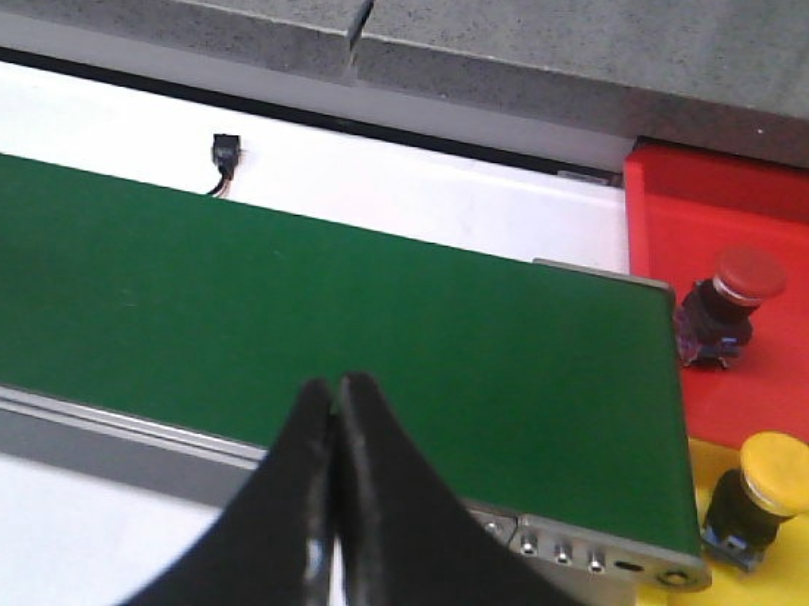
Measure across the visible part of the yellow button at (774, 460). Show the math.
Actual span ~ 3.7 cm
Edges: (774, 431), (774, 514)
Span in the image = 514 - 431 = 83 px
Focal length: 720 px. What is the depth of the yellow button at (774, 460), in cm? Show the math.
Distance from the camera = focal length * actual span / span in the image = 720 * 3.7 / 83 = 32.1 cm
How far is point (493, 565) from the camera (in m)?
0.066
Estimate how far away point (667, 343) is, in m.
0.380
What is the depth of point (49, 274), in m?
0.383
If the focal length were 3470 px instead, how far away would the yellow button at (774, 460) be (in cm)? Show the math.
Distance from the camera = focal length * actual span / span in the image = 3470 * 3.7 / 83 = 154.7 cm
